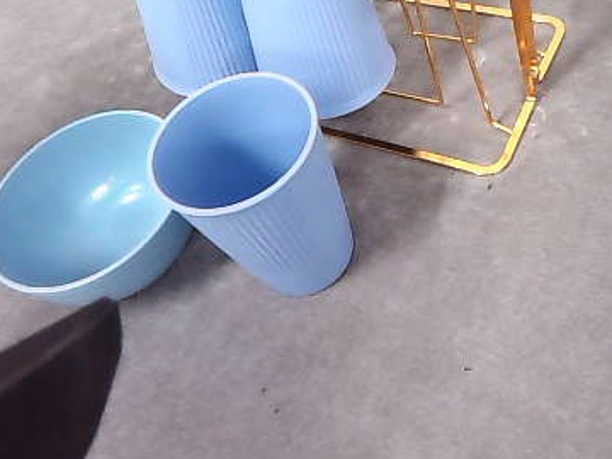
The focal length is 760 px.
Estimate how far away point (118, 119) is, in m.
0.458
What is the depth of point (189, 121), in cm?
37.0
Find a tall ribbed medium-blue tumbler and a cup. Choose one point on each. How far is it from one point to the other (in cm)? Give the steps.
Tall ribbed medium-blue tumbler: at (311, 19), depth: about 39.8 cm
Cup: at (240, 164), depth: about 39.8 cm
Gap across the image: about 8.4 cm
Depth gap = 39.8 - 39.8 = 0.0 cm
Total distance = sqrt(gap across the image^2 + depth gap^2) = sqrt(8.4^2 + 0.0^2) = 8.4 cm
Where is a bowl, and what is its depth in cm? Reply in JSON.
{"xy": [77, 225], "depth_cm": 46.4}
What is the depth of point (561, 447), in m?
0.340
